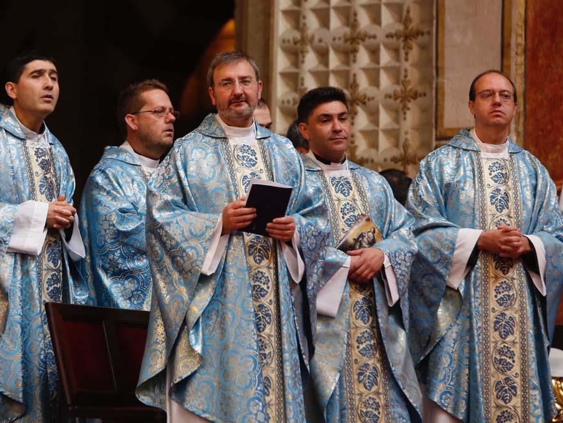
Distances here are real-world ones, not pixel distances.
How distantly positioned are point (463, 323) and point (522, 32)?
4591mm

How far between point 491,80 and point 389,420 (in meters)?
2.48

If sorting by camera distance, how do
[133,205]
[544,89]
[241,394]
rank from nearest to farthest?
1. [241,394]
2. [133,205]
3. [544,89]

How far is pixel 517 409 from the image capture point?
1200 cm

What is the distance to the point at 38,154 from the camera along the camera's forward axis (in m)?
12.3

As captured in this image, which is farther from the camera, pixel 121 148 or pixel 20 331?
pixel 121 148

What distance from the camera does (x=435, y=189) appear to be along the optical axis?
12787 millimetres

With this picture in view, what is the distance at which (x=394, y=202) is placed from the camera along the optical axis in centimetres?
1240

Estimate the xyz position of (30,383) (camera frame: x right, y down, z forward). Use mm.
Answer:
(-1241, 850, 11550)

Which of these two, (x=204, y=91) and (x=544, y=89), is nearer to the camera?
(x=544, y=89)

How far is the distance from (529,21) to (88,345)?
236 inches

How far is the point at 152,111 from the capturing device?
14.0m

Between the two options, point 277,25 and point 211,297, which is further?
point 277,25

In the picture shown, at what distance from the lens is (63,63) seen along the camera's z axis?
2326 cm

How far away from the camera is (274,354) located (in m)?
10.4

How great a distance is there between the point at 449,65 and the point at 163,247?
673 cm

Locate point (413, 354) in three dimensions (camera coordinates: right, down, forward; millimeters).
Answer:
(705, 763, 12534)

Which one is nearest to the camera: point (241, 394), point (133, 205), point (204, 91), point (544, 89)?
point (241, 394)

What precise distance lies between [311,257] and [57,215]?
1542 millimetres

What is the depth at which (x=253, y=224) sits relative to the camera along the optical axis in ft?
33.9

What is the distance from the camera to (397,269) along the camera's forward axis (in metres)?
11.7

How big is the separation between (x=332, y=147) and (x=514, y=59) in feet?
14.6

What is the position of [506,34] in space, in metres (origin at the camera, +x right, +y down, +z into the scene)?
(1.59, -1.25, 16.53)
